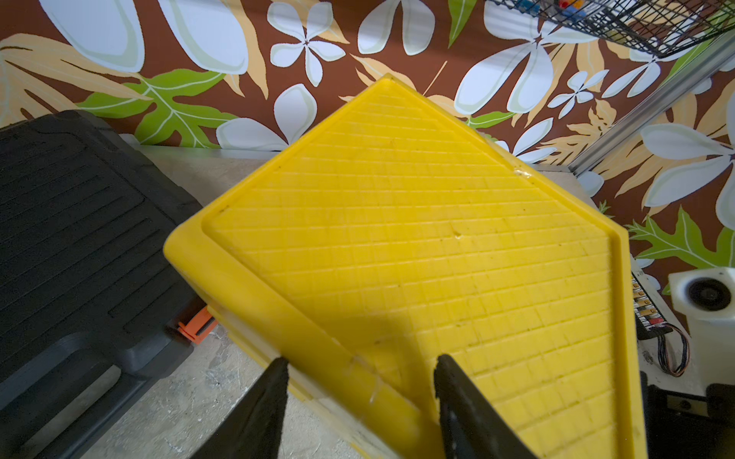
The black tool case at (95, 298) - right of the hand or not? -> no
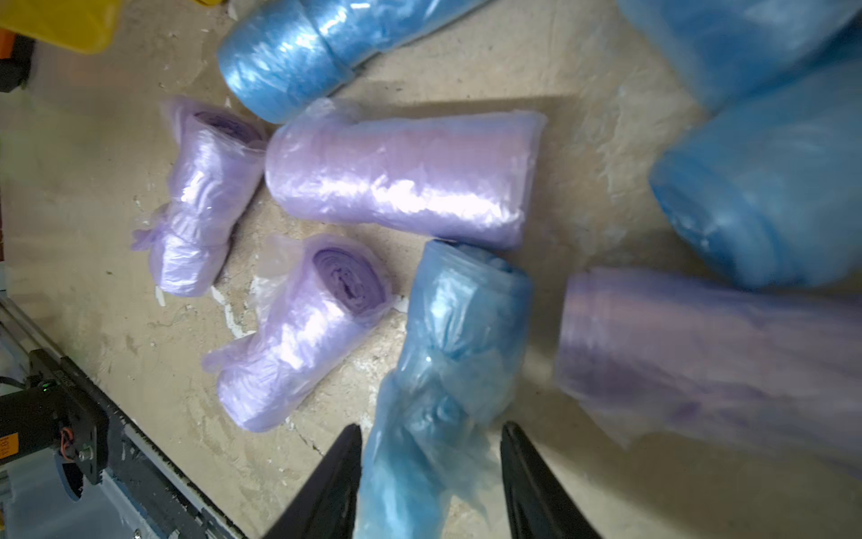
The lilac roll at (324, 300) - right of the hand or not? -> no
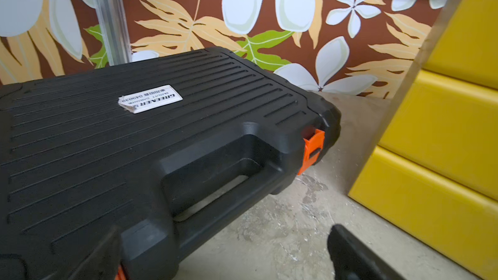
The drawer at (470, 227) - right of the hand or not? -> yes
